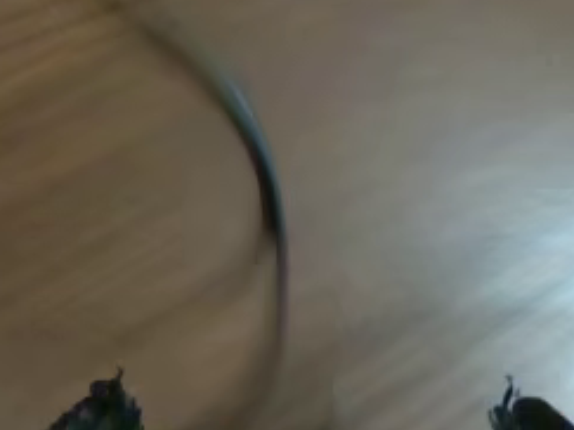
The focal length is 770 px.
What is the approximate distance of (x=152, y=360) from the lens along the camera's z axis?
0.232 m

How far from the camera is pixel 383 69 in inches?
9.67

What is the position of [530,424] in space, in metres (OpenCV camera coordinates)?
(0.028, 0.024, 0.089)

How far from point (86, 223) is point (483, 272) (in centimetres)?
13.2

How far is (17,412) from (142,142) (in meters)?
0.083

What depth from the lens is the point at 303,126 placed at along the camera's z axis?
23.9 cm

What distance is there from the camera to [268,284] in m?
0.241

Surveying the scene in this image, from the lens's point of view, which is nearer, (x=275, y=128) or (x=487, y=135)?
(x=275, y=128)

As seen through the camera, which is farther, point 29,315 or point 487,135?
point 487,135

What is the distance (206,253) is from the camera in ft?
0.768

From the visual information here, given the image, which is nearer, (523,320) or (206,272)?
(206,272)

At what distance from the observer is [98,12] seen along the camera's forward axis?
0.716 ft

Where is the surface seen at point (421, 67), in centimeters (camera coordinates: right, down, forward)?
(4.5, -4.9, 25.0)

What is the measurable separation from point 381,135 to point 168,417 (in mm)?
108

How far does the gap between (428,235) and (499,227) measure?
0.028 m

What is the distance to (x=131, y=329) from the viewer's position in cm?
22.9

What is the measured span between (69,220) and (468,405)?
146mm

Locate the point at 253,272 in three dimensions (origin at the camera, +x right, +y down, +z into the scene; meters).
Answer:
(-0.010, 0.017, 0.239)

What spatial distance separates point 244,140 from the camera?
0.234 m

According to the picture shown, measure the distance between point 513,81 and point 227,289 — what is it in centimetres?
12.1

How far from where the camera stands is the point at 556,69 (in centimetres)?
26.5
